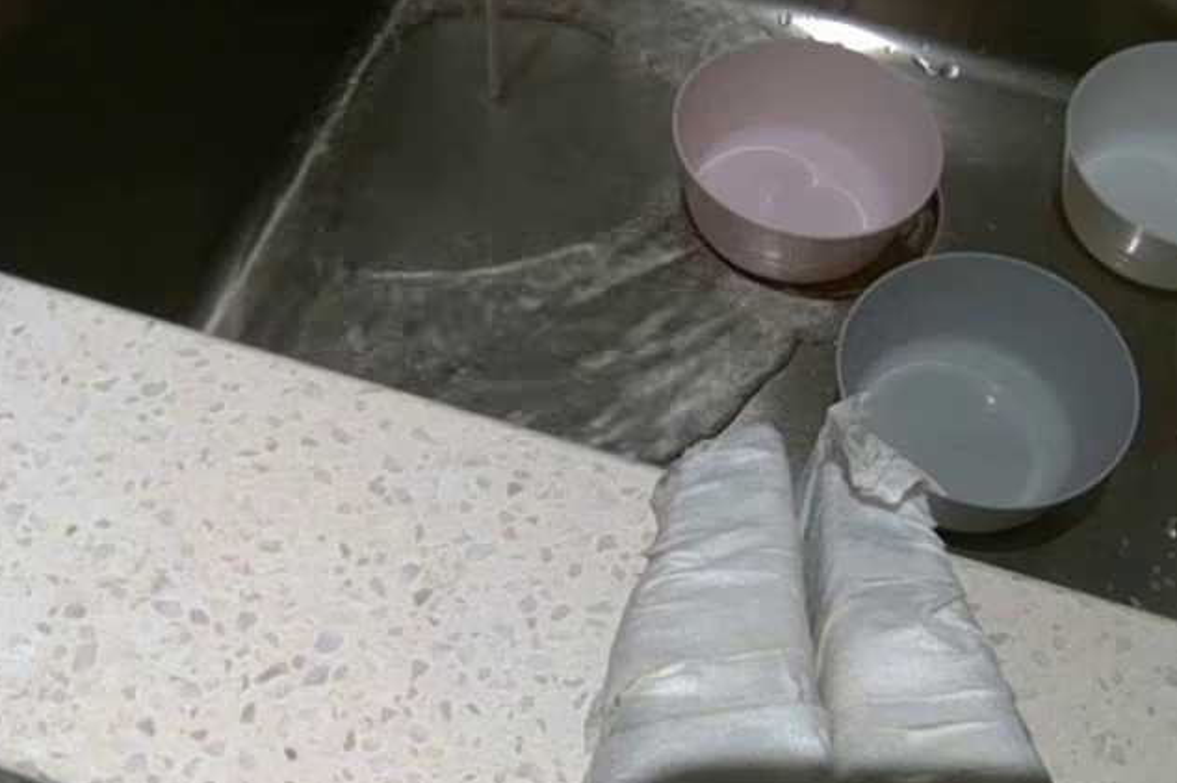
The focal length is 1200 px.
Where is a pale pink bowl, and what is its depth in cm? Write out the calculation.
Pixel: (806, 132)
Edges: (682, 160), (942, 160)
Size in pixels = 942 - 682 = 260 px
True size ≈ 11.7 cm
Depth = focal length * true size / size in pixels = 1200 * 11.7 / 260 = 54.0 cm
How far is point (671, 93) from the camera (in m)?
0.581
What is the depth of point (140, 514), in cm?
23.7
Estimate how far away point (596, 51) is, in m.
0.590
